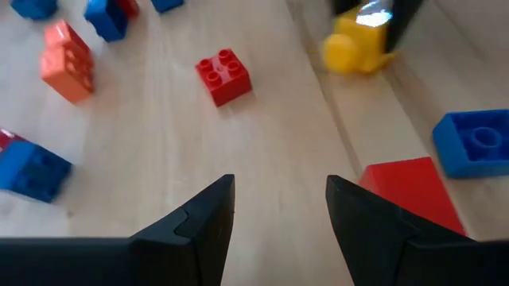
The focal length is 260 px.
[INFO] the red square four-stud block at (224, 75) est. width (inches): 1.2
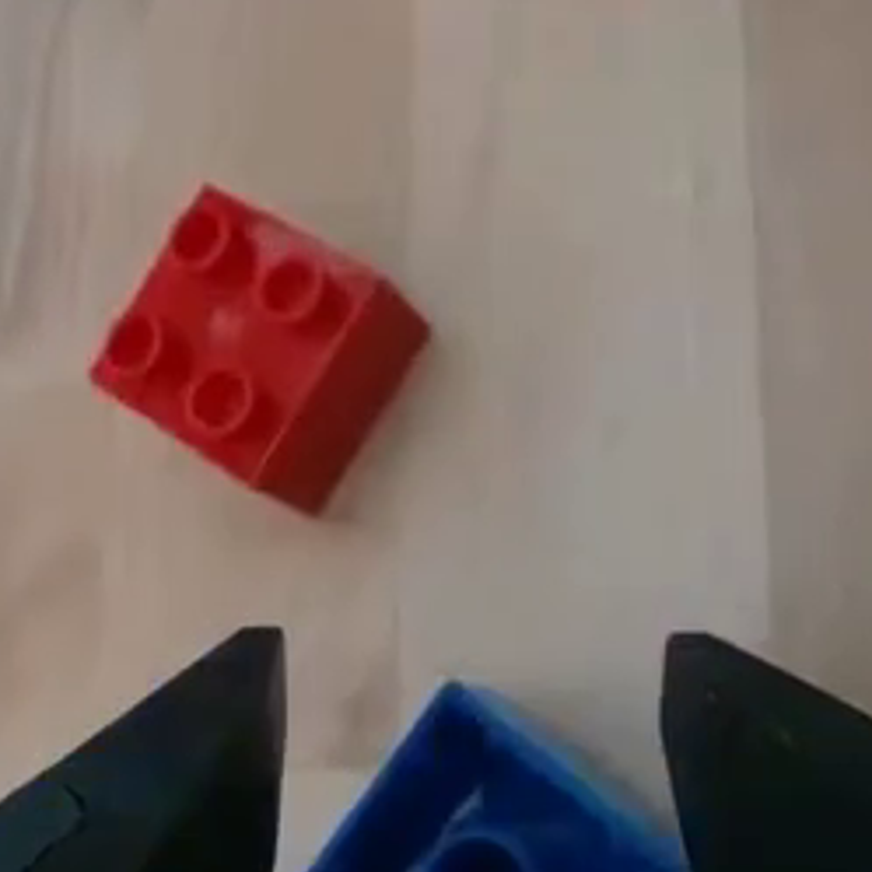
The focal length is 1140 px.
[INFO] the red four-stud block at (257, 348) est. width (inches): 1.4
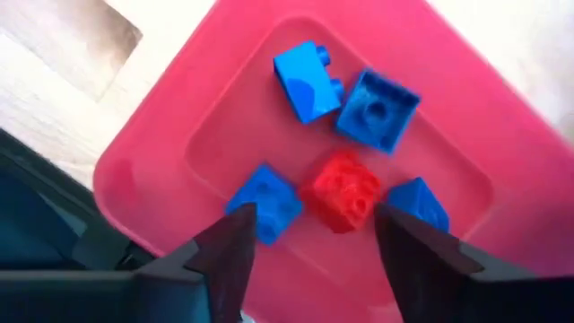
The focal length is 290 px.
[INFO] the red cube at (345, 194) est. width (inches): 1.4
